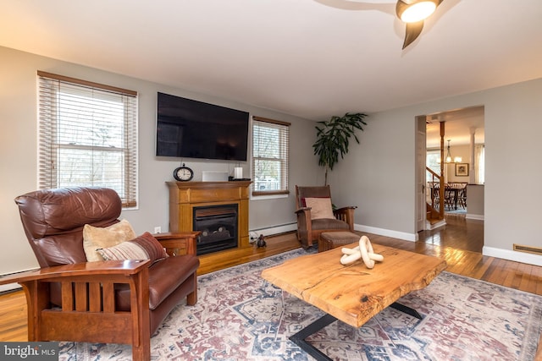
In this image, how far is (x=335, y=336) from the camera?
1.72 m

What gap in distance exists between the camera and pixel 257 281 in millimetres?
2615

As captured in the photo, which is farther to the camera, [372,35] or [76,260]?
[372,35]

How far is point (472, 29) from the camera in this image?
203 centimetres

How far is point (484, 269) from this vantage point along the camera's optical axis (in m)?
2.97

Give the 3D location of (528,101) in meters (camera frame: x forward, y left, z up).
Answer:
(3.18, -3.43, 1.06)

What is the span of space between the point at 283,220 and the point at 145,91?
10.6 feet

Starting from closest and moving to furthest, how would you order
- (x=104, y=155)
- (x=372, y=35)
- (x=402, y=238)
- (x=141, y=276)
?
(x=141, y=276)
(x=372, y=35)
(x=104, y=155)
(x=402, y=238)

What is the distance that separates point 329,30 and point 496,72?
7.82 feet

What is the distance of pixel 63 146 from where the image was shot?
2.67m

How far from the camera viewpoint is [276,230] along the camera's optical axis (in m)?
4.71

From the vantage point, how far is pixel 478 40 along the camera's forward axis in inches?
86.6

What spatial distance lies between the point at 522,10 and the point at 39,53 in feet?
14.4

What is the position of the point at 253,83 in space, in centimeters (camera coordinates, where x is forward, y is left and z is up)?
(328, 24, 133)

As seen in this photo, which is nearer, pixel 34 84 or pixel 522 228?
pixel 34 84

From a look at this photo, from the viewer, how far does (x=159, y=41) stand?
2.28 meters

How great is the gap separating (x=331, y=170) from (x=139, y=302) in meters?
4.74

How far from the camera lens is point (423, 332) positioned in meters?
1.76

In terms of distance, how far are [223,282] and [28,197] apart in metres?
1.77

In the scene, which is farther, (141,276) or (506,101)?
(506,101)

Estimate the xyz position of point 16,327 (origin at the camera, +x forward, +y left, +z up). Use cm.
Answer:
(182, 193, -112)

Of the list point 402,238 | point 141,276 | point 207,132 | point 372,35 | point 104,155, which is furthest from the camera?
point 402,238

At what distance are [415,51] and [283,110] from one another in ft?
8.35
